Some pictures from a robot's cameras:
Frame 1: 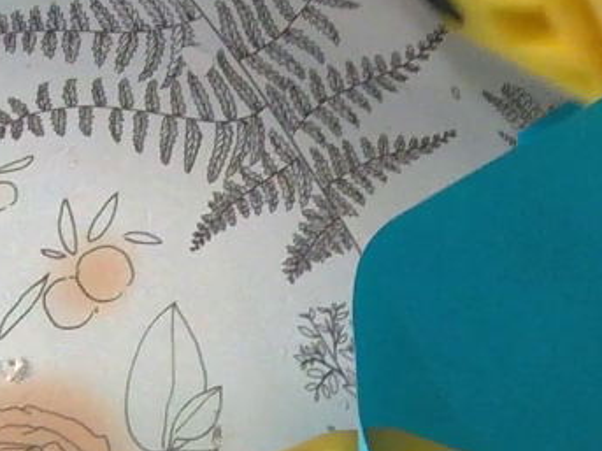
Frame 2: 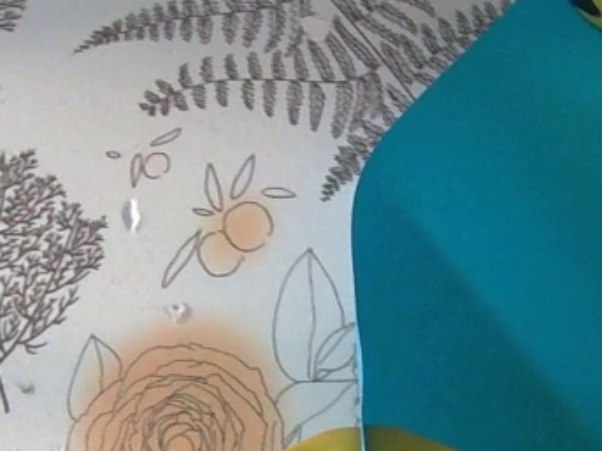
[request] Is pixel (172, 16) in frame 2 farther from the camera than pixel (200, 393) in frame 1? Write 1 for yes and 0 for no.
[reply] 1
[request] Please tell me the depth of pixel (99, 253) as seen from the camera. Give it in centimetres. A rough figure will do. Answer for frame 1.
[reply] 13
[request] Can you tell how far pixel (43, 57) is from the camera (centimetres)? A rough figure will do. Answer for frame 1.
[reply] 14
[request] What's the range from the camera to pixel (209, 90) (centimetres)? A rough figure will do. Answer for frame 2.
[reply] 15
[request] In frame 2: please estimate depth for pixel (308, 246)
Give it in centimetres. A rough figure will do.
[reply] 14
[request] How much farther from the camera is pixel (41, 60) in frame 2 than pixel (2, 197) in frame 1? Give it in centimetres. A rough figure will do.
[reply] 3
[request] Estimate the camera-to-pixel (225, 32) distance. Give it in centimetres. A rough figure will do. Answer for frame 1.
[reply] 15
